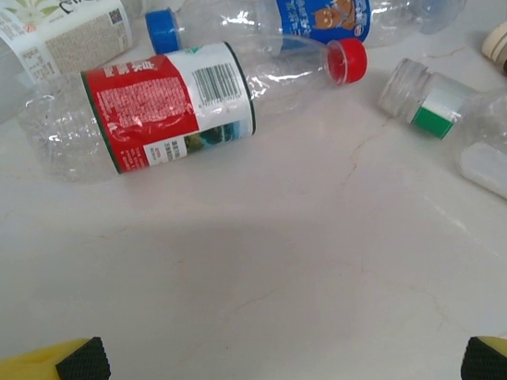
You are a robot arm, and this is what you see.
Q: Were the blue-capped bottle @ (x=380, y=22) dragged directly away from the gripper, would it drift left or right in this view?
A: right
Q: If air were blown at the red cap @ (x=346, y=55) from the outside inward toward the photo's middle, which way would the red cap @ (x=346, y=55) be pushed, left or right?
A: left
